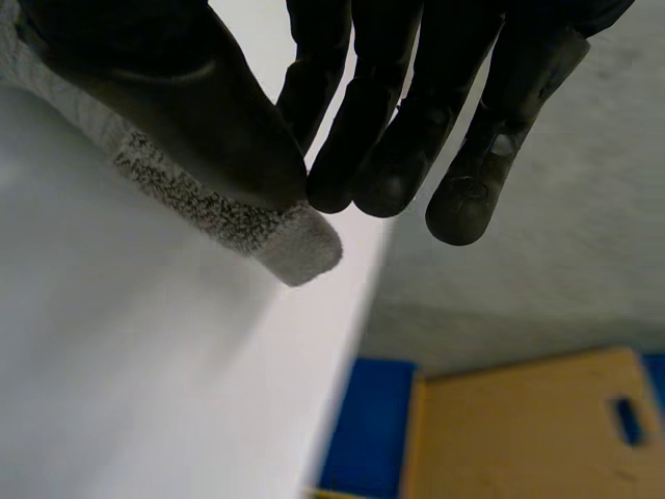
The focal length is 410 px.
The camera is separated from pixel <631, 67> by 52.1 cm.
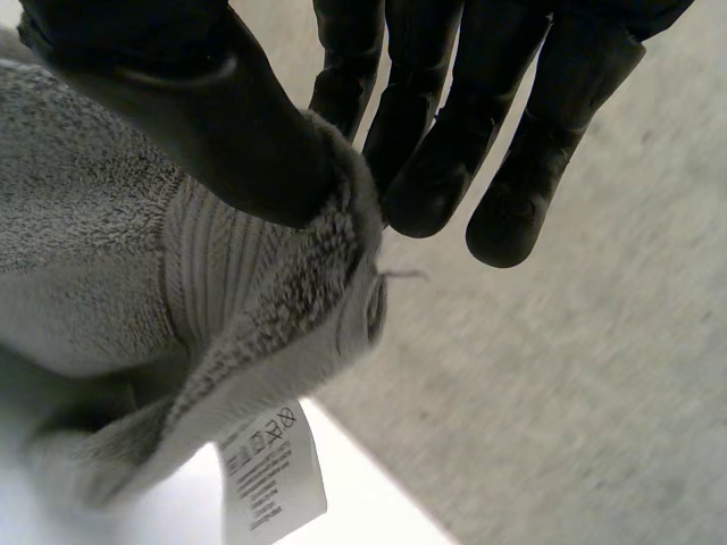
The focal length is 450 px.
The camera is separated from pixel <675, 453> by 58.5 cm.
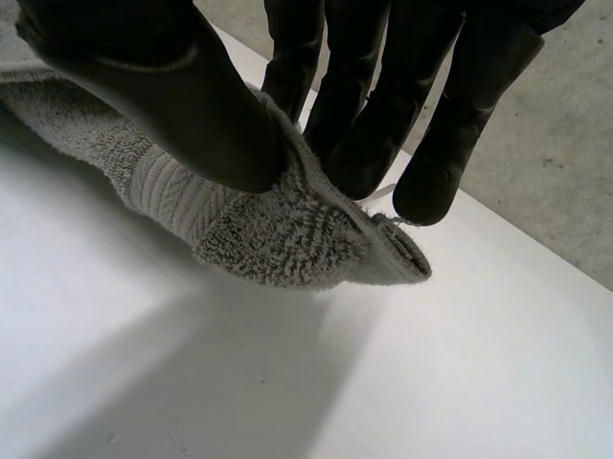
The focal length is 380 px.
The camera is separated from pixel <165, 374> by 15.5 cm.
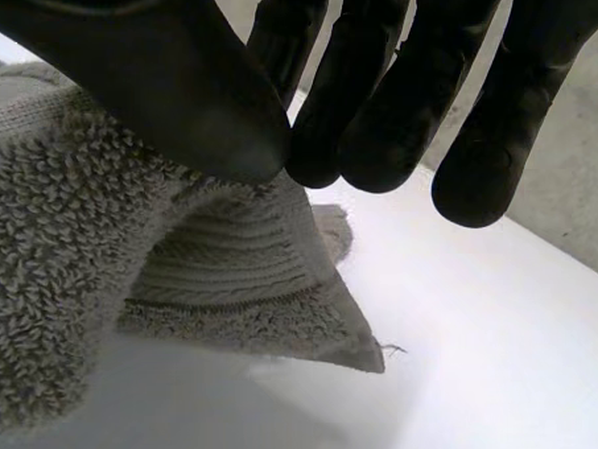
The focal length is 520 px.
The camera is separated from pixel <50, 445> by 18.3 cm.
